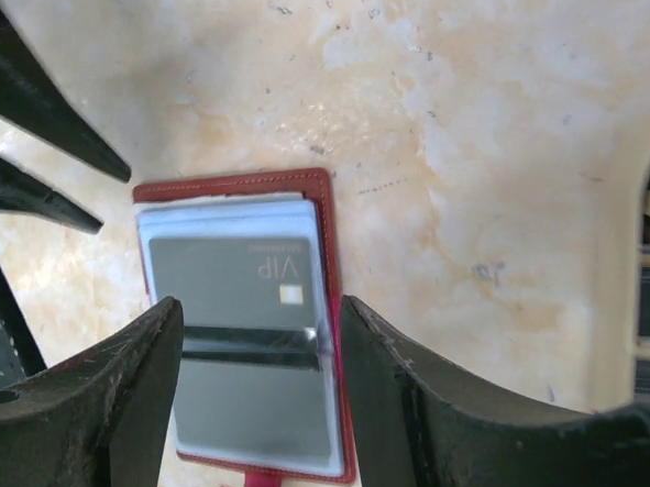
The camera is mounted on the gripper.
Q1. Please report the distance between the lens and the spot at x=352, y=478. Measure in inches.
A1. 9 inches.

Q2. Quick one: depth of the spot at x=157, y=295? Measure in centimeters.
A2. 24 centimeters.

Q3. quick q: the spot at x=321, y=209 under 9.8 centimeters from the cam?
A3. No.

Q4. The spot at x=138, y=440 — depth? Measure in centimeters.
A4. 9 centimeters.

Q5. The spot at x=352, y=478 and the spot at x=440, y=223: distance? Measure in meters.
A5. 0.13 meters.

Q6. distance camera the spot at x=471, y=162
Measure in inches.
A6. 8 inches.

